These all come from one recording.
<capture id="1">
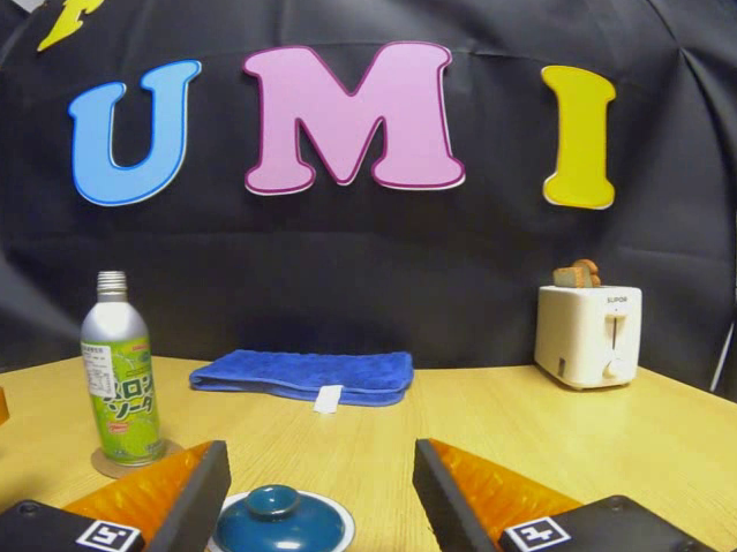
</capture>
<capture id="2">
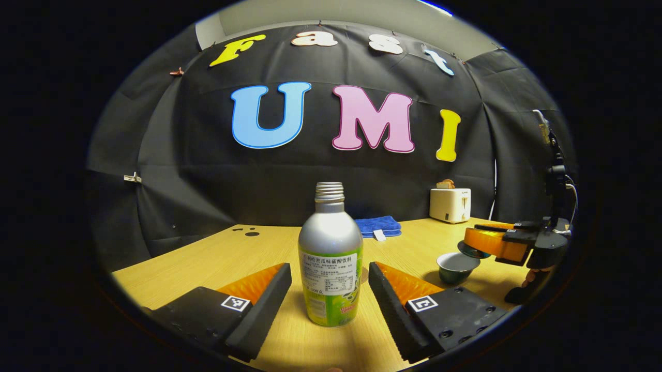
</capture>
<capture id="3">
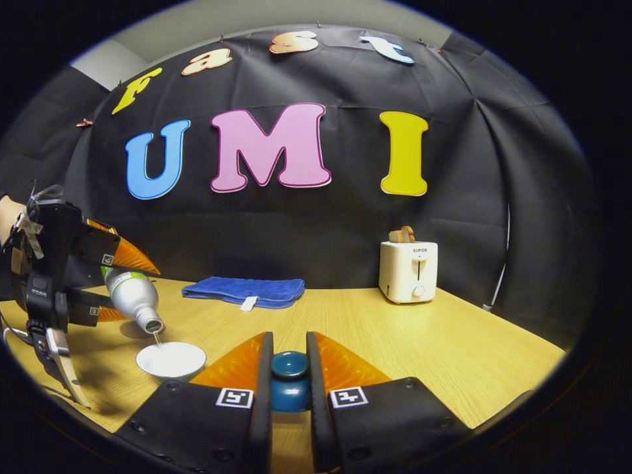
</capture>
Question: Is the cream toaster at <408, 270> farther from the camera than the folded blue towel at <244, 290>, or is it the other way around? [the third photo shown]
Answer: folded blue towel

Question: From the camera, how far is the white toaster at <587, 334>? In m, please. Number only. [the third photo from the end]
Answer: 0.474

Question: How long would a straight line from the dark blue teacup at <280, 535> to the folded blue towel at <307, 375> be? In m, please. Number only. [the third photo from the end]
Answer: 0.449

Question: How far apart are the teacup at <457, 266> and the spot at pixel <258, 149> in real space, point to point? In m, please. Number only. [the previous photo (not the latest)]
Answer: 0.623

